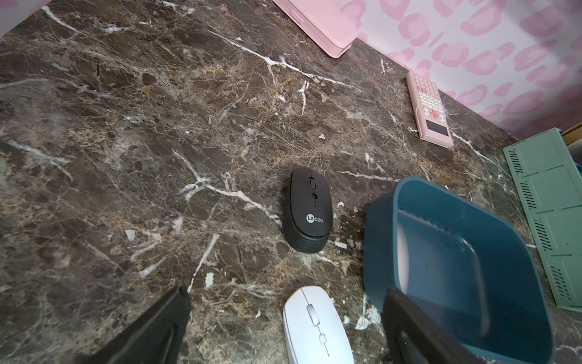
Prompt: How far does the dark teal storage box at (473, 284) sit to either side of the jaws?
Response: Right: 29.0 cm.

Prompt: What's the approach-axis offset to the white mouse at (316, 338) from the fingertips?
Response: 4.4 cm.

Prompt: To grab the white mouse at (316, 338), do I steer left or right?
Response: Right.

Prompt: Can you confirm the jaws are lined up with the black mouse at (308, 213) to within 2.1 cm?
Response: No.

Prompt: Quick check: fingertips to the dark teal storage box at (473, 284), along the approach axis, how far?
Response: 14.8 cm.

Prompt: With 20 cm more along my pointing direction, would I still be short of the black mouse at (308, 213)?
Response: No.

